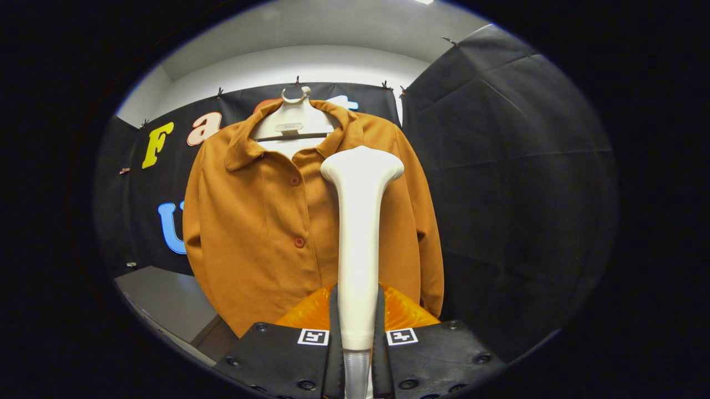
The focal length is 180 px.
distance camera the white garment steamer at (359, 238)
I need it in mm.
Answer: About 128 mm
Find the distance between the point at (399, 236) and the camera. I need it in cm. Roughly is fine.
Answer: About 29 cm
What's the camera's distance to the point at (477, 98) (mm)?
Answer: About 430 mm
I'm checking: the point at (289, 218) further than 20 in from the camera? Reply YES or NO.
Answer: NO
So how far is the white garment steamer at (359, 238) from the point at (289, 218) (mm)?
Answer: About 162 mm
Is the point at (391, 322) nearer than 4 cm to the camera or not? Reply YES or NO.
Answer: NO
